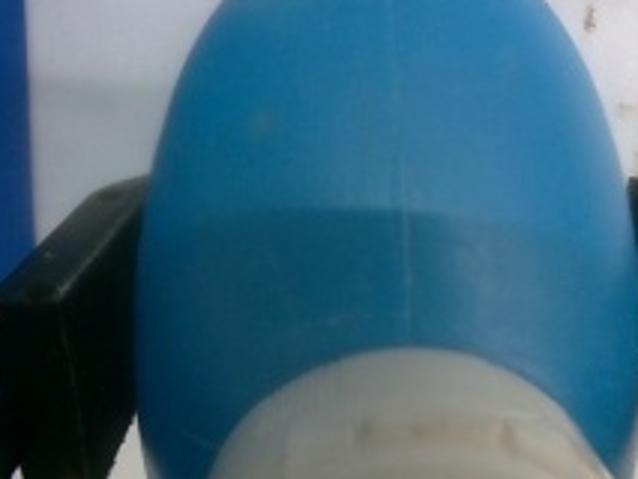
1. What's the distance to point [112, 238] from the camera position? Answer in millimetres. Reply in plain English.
That's 85 millimetres.
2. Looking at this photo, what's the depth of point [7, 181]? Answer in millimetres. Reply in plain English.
Around 206 millimetres.
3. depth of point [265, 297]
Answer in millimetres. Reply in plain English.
I'd say 75 millimetres.
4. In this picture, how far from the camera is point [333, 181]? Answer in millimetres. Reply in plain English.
Roughly 75 millimetres from the viewpoint.
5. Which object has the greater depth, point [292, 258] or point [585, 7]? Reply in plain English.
Point [585, 7] is the farther one.
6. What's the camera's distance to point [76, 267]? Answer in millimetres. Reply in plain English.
Close to 77 millimetres.
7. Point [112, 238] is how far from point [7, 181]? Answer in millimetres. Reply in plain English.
~142 millimetres
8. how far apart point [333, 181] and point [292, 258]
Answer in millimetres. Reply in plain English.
I get 10 millimetres.
